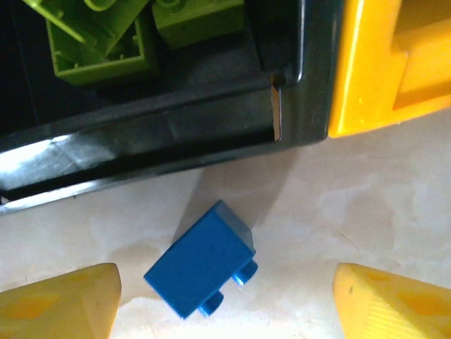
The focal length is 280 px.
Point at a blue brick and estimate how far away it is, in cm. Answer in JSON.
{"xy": [215, 252], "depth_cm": 8.6}
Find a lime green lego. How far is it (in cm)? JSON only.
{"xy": [185, 22], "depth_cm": 9.5}
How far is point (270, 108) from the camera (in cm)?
7.5
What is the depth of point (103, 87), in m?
0.113
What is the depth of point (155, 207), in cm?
11.9
